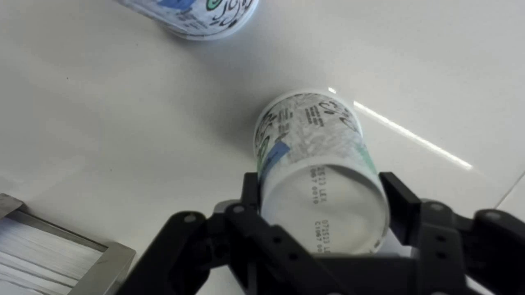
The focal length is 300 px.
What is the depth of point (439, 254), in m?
0.087
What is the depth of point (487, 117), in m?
0.241
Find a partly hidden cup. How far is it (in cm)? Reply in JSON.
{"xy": [323, 198], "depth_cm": 13.9}
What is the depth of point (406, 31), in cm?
22.3
